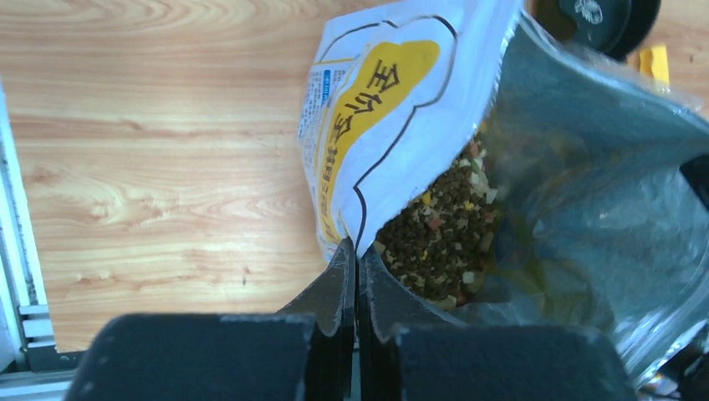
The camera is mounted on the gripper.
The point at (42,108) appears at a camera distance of 356 mm.
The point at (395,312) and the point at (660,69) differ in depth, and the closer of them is the point at (395,312).
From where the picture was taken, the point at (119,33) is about 353 mm away.
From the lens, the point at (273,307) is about 452 mm away.
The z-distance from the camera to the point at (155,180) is 391 mm.
